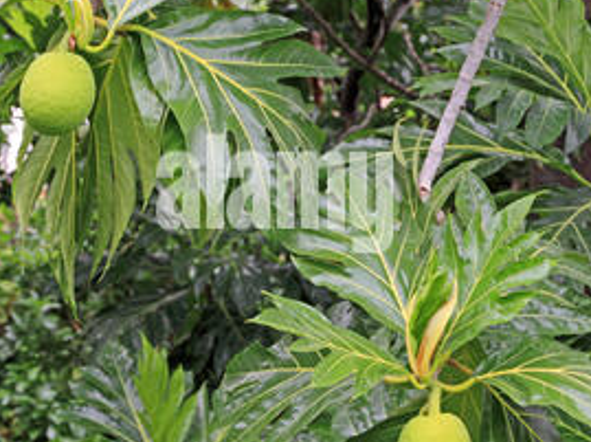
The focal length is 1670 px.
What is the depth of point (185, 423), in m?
3.714
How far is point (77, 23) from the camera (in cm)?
239.7
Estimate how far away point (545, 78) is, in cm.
292.6
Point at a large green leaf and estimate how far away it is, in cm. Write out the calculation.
Position in the image: (233, 78)
Edges: (139, 27), (315, 133)
Apparent size = √((315 - 139)² + (133 - 27)²) = 205 px
Physical size ≈ 31.0 cm
Distance = focal length × physical size / apparent size = 1670 × 31.0 / 205 = 252.5 cm
